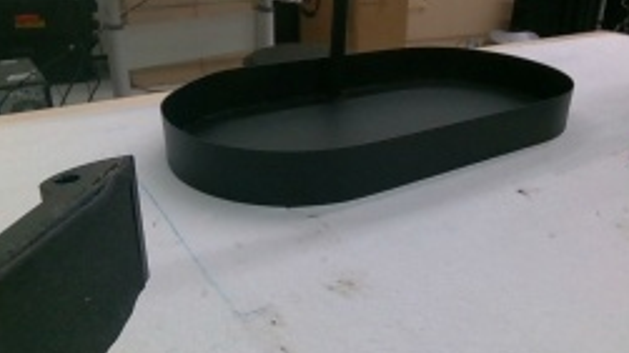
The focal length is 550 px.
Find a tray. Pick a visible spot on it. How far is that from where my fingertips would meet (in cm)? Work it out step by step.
Where the fingertips would meet: pixel (394, 186), depth ≈ 11.4 cm
Tray: pixel (324, 131), depth ≈ 36.9 cm
Forward = object depth − fingertip depth = 36.9 − 11.4 = 25.5 cm
Right of the fingertips ≈ -2.6 cm
Down from the fingertips ≈ -2.0 cm
Total distance = √(forward² + right² + down²) = √(25.5² + (-2.6)² + (-2.0)²) = 25.7 cm
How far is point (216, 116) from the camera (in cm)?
37.4
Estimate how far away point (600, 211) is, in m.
0.285
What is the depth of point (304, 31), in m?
2.491
